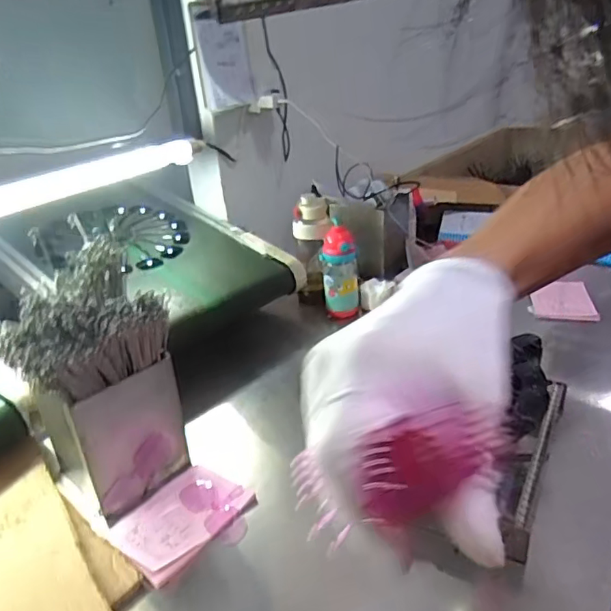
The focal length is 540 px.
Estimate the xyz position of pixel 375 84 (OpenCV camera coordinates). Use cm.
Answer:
(19.0, -60.1, 145.5)

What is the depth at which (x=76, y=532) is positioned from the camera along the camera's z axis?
0.72m

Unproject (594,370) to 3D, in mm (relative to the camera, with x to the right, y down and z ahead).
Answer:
(1063, 240, 1972)

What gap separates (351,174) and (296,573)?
96.2cm

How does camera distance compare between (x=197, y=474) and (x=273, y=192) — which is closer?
(x=197, y=474)

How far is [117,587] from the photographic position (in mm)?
646

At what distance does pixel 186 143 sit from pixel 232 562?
0.92 meters

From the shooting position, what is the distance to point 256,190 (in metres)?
1.45

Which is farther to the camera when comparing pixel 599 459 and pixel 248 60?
pixel 248 60

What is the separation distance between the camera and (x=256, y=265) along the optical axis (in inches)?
48.23

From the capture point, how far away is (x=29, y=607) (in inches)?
24.98

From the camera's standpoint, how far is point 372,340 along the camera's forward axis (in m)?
0.23

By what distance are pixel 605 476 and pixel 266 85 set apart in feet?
3.57

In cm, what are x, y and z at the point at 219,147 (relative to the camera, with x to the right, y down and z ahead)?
(-21.0, -38.7, 130.9)

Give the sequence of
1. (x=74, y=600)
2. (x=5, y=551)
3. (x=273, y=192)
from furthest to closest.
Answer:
(x=273, y=192), (x=5, y=551), (x=74, y=600)

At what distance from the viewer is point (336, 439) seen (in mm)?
208

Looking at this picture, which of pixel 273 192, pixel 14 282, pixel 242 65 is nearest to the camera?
pixel 14 282

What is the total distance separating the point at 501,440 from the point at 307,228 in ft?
3.37

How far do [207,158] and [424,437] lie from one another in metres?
1.21

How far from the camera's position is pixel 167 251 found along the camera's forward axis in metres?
1.23

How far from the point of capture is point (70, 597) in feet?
2.08

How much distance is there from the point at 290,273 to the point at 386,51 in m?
0.65

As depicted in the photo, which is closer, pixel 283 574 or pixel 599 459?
pixel 283 574
